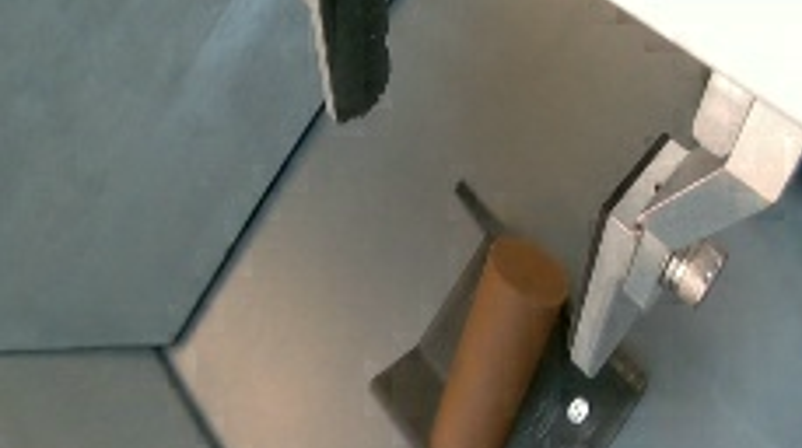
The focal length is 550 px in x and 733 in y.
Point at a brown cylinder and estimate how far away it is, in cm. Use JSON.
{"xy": [520, 292], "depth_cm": 24.9}
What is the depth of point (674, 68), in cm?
33.3
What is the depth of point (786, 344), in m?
0.29
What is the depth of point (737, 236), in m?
0.31
